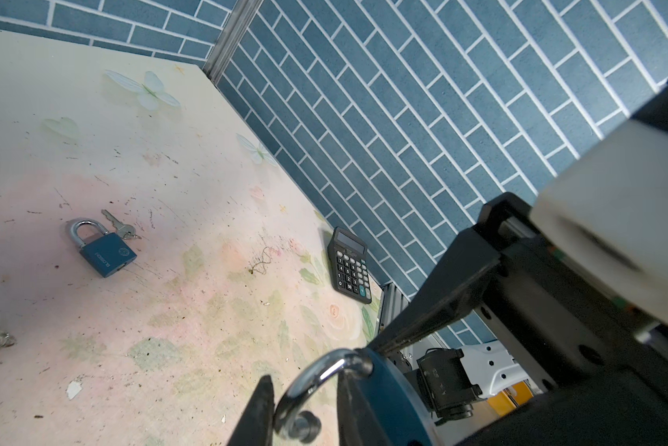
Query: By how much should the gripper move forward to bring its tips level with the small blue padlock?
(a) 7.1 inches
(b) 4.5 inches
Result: (a)
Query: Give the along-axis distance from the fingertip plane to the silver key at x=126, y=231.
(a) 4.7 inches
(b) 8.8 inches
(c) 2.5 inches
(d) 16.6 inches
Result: (b)
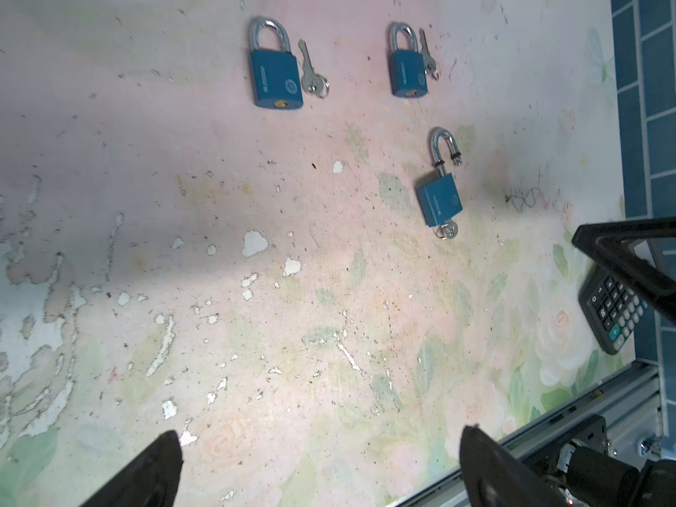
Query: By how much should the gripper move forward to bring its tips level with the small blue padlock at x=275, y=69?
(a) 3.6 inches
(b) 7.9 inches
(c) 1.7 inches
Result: (b)
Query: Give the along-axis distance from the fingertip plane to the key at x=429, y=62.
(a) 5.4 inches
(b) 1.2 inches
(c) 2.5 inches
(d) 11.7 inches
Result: (d)
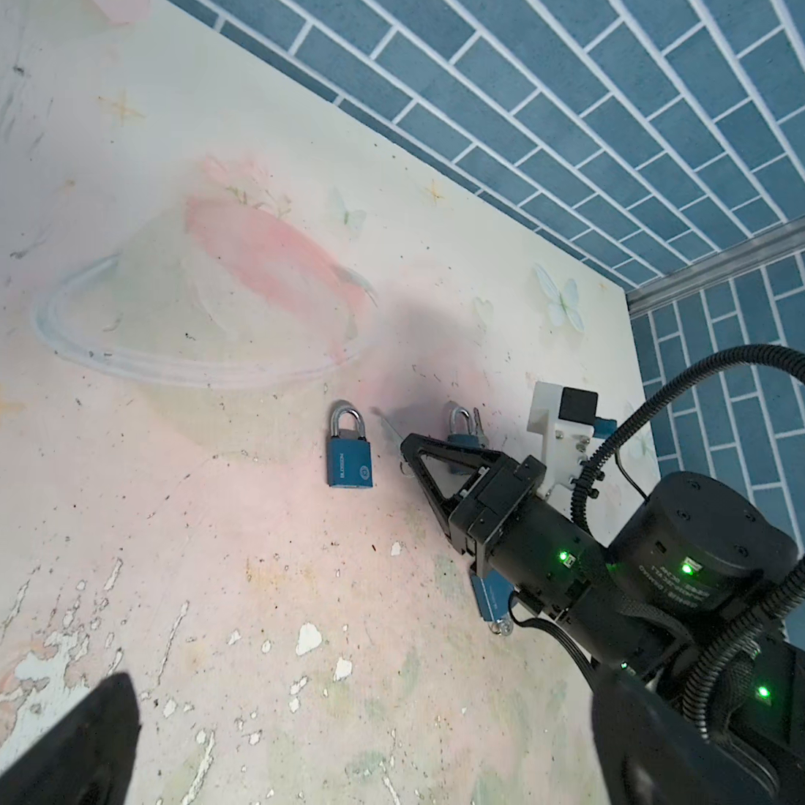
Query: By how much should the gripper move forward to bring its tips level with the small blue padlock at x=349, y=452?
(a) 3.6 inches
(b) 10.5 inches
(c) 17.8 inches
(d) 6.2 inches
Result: (b)
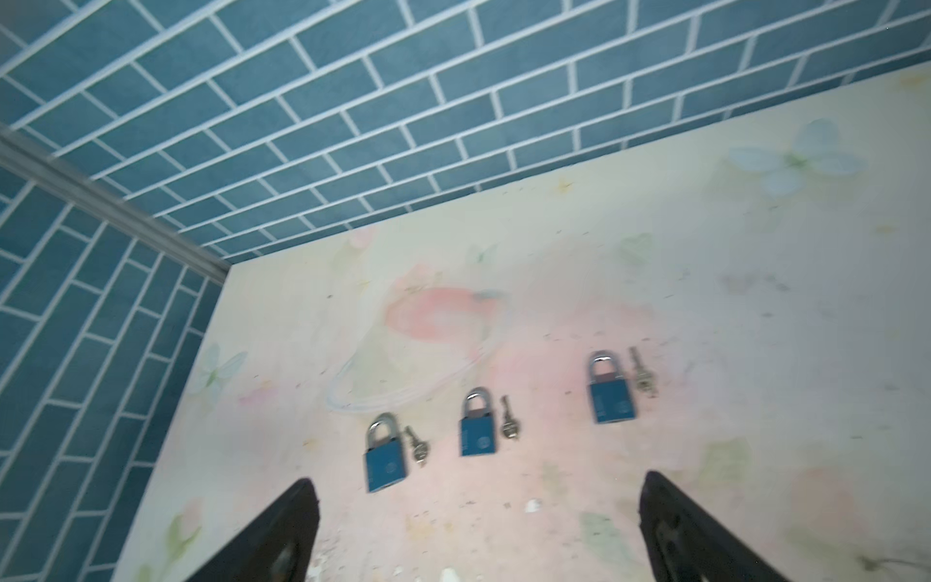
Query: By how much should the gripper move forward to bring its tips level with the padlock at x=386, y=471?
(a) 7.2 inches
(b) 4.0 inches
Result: (a)
